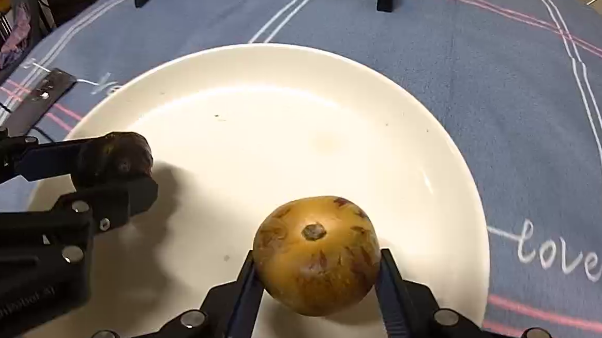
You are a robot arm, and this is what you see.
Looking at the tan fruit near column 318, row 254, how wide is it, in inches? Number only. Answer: 1.7
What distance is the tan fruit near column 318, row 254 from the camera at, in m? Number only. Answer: 0.097
